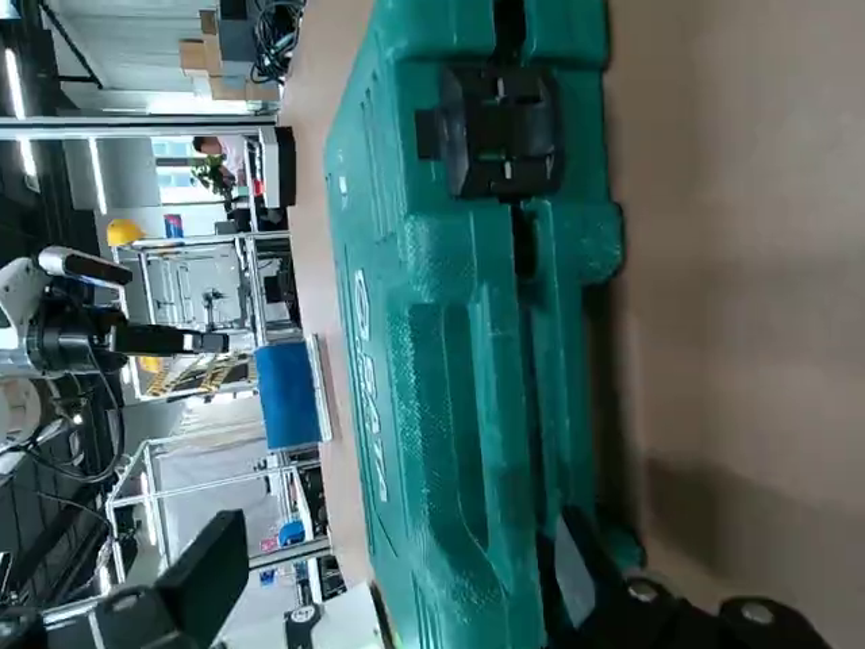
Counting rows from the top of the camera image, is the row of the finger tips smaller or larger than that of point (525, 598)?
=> Smaller
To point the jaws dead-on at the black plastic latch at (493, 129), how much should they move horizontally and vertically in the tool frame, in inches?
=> Right by 1.2 in, then up by 4.7 in
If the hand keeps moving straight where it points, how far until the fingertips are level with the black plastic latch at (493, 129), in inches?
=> ~1.7 in
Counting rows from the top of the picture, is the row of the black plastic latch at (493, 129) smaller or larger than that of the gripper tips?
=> Smaller
